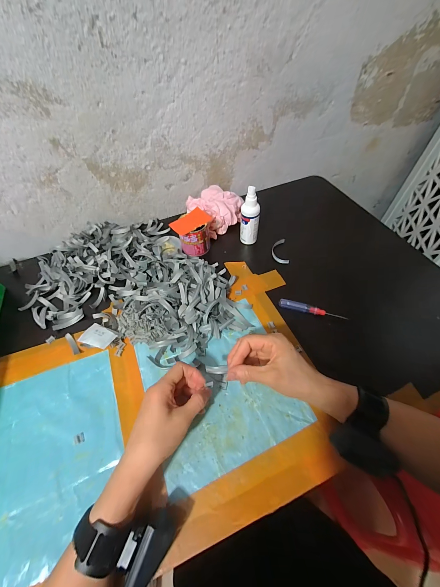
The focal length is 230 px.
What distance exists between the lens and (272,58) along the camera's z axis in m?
0.450

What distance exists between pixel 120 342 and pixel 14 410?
0.176 metres

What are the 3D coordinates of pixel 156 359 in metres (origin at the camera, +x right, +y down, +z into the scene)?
(-0.107, 0.110, 0.391)

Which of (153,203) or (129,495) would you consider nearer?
(129,495)

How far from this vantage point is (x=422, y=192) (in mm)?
695

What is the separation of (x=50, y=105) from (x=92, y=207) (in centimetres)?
18.2

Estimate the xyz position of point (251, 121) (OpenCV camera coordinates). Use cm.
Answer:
(7.1, -38.4, 52.2)

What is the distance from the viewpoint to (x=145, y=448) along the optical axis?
252 millimetres

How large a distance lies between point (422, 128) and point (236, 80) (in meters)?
0.661

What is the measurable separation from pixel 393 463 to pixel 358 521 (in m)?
0.597

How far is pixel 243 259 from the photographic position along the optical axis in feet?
1.875

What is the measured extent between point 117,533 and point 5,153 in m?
0.572

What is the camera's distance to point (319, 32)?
446mm

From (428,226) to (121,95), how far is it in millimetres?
812

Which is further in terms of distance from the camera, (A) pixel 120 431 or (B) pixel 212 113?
(B) pixel 212 113

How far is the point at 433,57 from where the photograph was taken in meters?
0.570

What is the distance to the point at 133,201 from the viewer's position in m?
0.553

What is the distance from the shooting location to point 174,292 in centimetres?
44.0

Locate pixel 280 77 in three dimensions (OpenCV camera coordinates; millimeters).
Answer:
(126, -445, 481)

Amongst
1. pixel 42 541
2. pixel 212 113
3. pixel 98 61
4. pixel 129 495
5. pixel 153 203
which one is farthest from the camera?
pixel 153 203

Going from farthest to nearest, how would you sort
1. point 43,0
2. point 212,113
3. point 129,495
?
point 212,113
point 43,0
point 129,495

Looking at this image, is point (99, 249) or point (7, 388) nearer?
point (7, 388)

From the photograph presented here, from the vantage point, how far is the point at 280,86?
0.492 meters
